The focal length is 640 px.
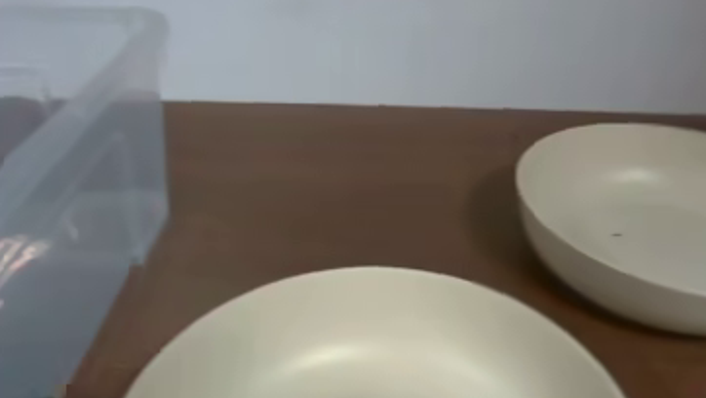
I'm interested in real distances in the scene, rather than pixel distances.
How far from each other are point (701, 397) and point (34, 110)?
1.442ft

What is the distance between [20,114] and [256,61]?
23.2 cm

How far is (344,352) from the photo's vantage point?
0.323 meters

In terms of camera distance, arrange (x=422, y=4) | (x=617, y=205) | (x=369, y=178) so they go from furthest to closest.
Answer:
1. (x=422, y=4)
2. (x=369, y=178)
3. (x=617, y=205)

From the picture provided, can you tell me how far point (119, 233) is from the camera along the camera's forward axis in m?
0.378

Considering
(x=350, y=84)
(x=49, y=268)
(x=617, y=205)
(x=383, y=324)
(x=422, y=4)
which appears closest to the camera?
(x=49, y=268)

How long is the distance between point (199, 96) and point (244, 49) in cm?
6.9

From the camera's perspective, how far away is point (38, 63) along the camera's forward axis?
419 millimetres

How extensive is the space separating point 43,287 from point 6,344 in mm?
32

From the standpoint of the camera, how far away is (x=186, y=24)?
23.47 inches

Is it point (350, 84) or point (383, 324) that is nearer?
point (383, 324)

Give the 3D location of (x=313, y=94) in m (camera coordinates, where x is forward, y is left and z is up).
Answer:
(0.625, 0.039, 0.102)

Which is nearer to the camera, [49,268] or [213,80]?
[49,268]

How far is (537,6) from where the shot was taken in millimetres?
569

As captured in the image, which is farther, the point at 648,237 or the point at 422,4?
the point at 422,4

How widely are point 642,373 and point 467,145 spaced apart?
10.63 inches

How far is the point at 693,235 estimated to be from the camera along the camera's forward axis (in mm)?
429

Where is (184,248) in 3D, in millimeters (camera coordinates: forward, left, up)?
(422, 111, -33)

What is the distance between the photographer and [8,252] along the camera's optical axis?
0.248 meters

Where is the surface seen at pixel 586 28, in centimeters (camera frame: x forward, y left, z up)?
(57.5, -21.5, 15.7)

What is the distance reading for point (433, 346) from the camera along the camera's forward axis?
0.319 metres

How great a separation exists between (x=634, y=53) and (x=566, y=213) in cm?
23.3

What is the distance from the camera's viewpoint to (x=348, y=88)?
62.0cm
